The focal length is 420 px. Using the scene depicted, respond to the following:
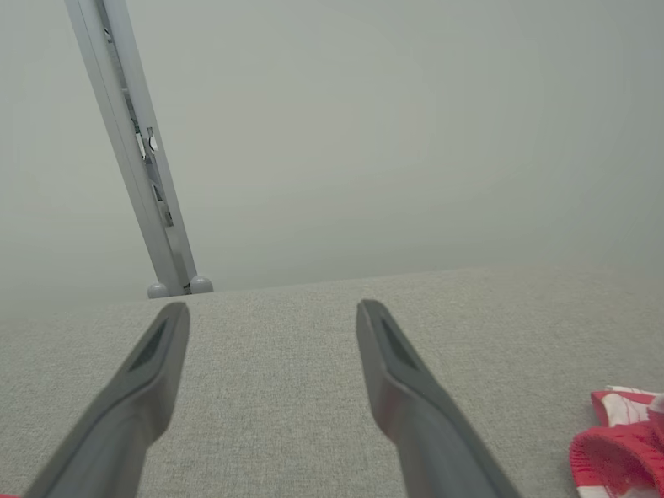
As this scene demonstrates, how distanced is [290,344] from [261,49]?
0.43 m

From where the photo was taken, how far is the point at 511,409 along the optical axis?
0.866 feet

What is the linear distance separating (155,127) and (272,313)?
40.5 centimetres

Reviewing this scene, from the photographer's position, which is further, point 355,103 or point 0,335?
point 355,103

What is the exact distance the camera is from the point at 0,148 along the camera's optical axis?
0.60 m

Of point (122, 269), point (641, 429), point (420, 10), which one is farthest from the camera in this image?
point (122, 269)

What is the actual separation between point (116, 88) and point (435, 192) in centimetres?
50.4

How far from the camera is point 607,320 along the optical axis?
1.147ft

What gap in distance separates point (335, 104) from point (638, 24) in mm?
386

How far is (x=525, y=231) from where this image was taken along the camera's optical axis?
28.03 inches

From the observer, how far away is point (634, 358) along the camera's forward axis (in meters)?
0.31

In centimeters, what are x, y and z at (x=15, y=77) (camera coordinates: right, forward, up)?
(-46.5, 56.3, 25.6)

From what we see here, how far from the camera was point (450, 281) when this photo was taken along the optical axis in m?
0.42

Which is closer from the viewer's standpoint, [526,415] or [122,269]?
[526,415]

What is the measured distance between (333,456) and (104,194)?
1.968 ft

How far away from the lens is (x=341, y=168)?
0.66m

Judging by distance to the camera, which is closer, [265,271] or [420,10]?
[420,10]

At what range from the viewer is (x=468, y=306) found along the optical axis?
37.6 cm

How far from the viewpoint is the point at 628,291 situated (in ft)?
1.28

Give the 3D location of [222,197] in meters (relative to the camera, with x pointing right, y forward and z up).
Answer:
(-0.179, 0.673, 0.085)

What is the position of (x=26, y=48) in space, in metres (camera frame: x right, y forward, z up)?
(-0.434, 0.549, 0.290)

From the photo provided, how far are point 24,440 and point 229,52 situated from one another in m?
0.53

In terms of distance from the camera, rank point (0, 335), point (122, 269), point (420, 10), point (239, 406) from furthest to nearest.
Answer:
point (122, 269) → point (420, 10) → point (0, 335) → point (239, 406)
